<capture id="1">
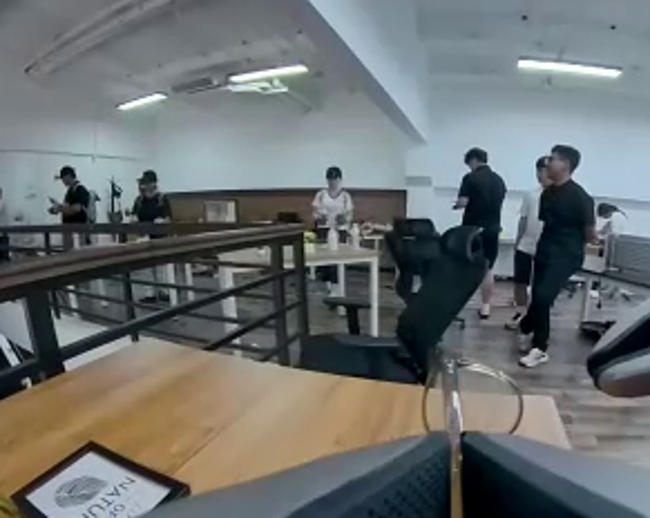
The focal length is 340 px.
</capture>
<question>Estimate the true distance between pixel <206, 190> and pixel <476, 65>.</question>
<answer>4.75 m</answer>
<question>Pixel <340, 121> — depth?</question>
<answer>4.99 m</answer>
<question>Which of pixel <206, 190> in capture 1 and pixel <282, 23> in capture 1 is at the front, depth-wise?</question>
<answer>pixel <282, 23> in capture 1</answer>
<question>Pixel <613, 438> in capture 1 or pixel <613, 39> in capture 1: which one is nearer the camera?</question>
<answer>pixel <613, 438> in capture 1</answer>
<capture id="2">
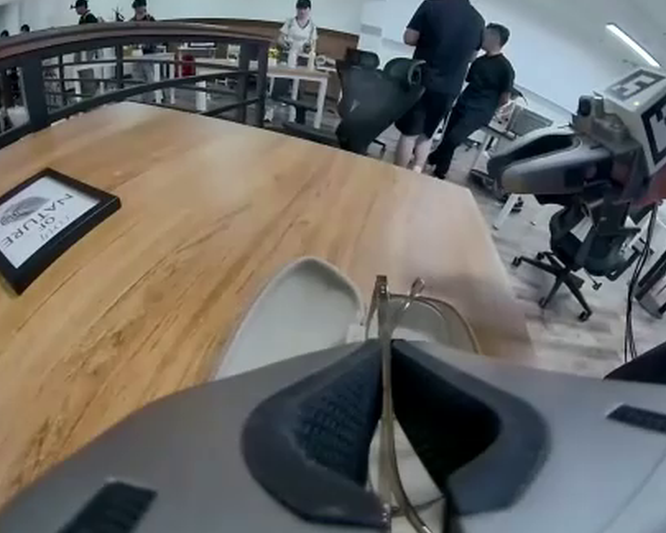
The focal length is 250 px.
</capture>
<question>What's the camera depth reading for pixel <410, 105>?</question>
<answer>0.98 m</answer>
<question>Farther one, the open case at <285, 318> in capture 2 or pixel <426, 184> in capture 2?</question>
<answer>pixel <426, 184> in capture 2</answer>
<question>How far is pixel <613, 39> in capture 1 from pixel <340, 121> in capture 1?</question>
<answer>3.88 m</answer>
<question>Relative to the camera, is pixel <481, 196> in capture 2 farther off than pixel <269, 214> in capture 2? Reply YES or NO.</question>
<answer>YES</answer>
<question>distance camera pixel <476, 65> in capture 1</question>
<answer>3.92 m</answer>
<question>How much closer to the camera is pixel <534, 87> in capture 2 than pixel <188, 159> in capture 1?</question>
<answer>3.40 m</answer>
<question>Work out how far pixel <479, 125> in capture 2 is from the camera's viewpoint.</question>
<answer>1.59 m</answer>
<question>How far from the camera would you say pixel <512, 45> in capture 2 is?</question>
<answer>2.36 m</answer>
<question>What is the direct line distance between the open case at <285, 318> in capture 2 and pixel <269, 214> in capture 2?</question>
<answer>0.15 m</answer>
